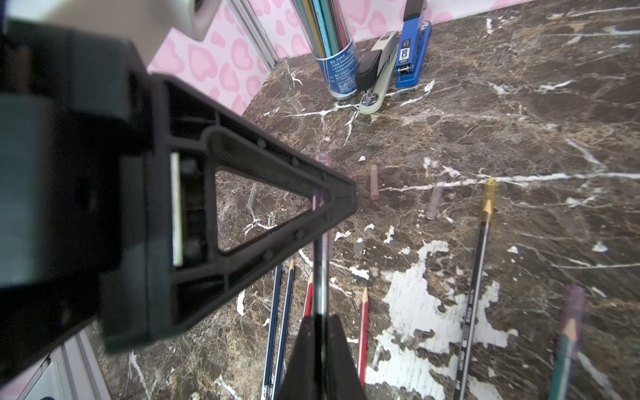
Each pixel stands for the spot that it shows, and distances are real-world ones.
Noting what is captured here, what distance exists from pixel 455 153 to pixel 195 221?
0.930ft

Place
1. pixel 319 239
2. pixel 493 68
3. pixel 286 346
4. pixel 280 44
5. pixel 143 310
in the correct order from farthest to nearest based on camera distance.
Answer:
pixel 280 44 > pixel 493 68 > pixel 286 346 > pixel 319 239 > pixel 143 310

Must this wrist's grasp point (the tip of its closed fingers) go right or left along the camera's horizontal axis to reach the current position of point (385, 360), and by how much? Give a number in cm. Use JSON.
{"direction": "right", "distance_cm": 5.9}

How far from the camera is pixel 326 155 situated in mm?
356

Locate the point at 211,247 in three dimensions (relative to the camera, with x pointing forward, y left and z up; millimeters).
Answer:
(66, 31, -13)

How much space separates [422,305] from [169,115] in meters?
0.225

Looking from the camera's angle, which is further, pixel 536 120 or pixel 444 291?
pixel 536 120

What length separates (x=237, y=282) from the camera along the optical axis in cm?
6.9

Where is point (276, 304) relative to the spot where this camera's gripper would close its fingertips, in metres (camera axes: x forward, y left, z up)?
(0.168, 0.048, -0.063)

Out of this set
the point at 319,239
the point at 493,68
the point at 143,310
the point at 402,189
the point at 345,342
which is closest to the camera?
the point at 143,310

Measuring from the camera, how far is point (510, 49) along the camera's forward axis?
30.0cm

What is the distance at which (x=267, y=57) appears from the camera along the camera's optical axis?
654mm

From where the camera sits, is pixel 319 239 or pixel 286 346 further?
pixel 286 346

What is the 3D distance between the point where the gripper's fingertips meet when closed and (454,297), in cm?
15.9

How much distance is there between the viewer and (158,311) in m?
0.053

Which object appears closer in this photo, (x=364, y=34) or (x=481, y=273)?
(x=481, y=273)

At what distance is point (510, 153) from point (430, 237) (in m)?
0.120

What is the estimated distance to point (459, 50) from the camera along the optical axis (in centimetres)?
34.0

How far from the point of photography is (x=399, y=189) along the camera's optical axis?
27.0 cm

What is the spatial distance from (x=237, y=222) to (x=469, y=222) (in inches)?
12.58

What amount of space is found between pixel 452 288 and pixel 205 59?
66.4 centimetres

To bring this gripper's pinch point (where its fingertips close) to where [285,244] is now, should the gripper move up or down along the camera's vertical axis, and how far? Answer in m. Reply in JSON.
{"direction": "up", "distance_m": 0.036}

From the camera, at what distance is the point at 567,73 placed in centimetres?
24.9

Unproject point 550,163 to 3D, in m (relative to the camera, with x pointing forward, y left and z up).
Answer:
(0.214, -0.223, 0.034)

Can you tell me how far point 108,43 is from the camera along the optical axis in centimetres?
4.6

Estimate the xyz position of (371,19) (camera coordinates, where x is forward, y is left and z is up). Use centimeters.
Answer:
(47.4, -11.5, 35.8)

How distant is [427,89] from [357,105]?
0.108 m
